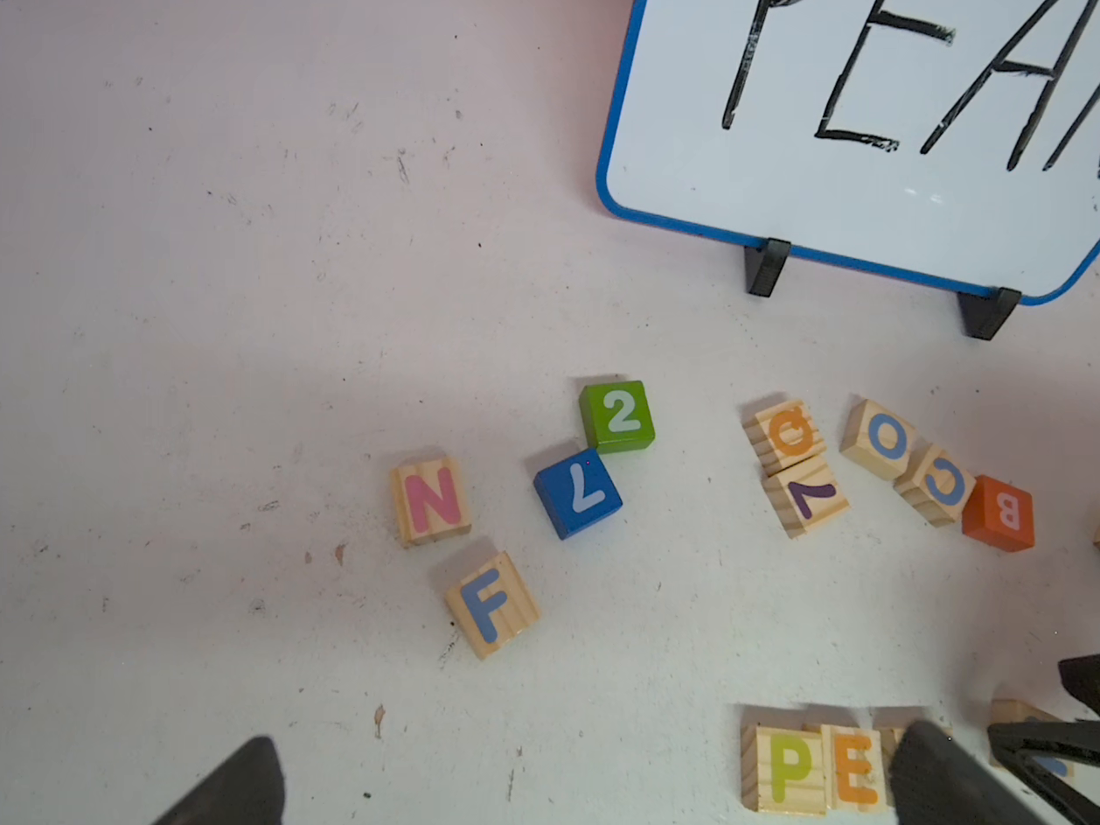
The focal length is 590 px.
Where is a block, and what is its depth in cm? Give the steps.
Location: (494, 610)
Endpoints: (459, 627), (524, 584)
Apparent size = sqrt((524 - 459)**2 + (627 - 584)**2) = 78 px
Physical size ~ 3.0 cm
Distance from the camera = focal length * physical size / apparent size = 590 * 3.0 / 78 = 22.7 cm
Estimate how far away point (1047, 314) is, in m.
0.389
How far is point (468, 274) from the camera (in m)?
0.304
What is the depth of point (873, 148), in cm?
30.1
